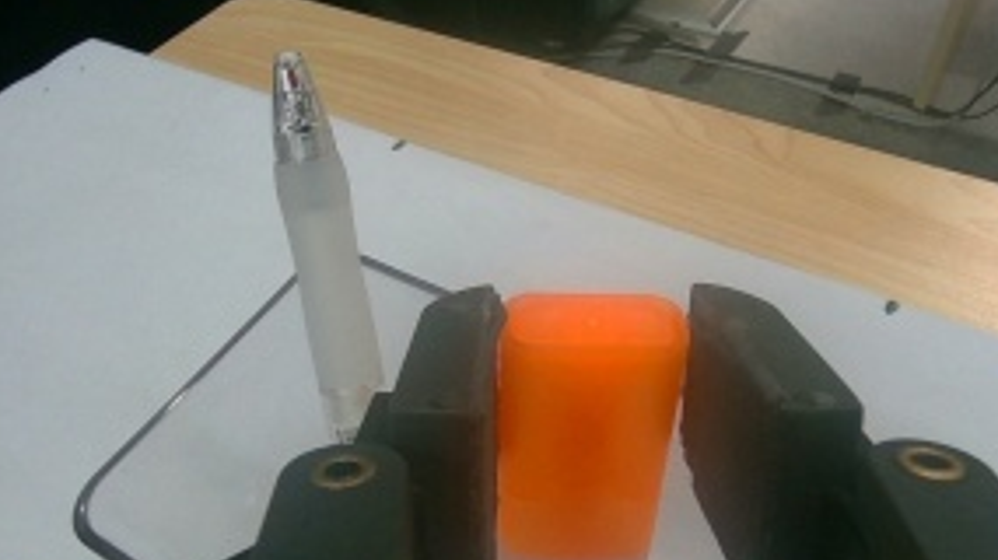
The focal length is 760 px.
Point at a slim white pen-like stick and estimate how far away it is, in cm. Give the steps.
Location: (313, 197)
Edge pixels: (293, 251), (355, 238)
Size in pixels = sqrt((355 - 293)^2 + (251 - 238)^2) = 63 px
Real size ≈ 1.0 cm
Depth = focal length * real size / size in pixels = 760 * 1.0 / 63 = 12.1 cm
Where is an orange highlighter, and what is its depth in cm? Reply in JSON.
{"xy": [593, 348], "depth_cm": 8.8}
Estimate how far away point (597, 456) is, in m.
0.094
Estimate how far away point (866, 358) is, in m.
0.234
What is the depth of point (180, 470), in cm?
22.9
